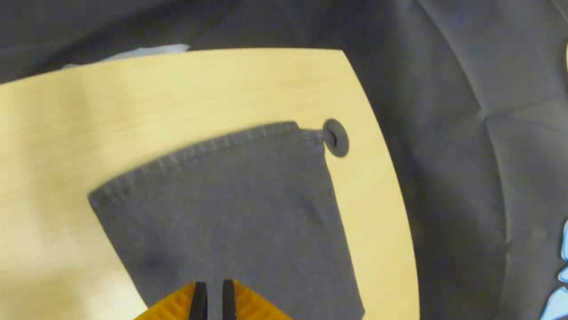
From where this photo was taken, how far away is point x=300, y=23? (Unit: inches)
Approximately 31.8 inches.
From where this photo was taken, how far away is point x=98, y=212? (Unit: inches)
Approximately 7.1 inches.
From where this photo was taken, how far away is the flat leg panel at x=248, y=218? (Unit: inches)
Approximately 10.5 inches.
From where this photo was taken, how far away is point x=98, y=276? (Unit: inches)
Approximately 6.8 inches.
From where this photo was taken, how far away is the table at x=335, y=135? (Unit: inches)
Approximately 16.0 inches.
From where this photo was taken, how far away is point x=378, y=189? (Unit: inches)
Approximately 18.1 inches.
